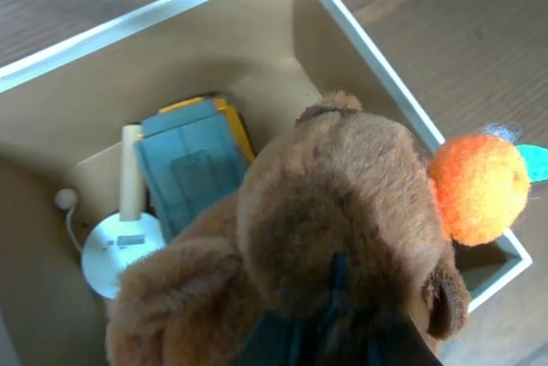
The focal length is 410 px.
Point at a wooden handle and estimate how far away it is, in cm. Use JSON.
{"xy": [132, 184], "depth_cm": 23.8}
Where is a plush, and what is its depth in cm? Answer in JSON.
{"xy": [332, 200], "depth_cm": 8.1}
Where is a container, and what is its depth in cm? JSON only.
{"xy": [256, 37], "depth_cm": 24.1}
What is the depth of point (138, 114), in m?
0.239
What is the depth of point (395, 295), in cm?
7.7
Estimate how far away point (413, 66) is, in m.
0.307
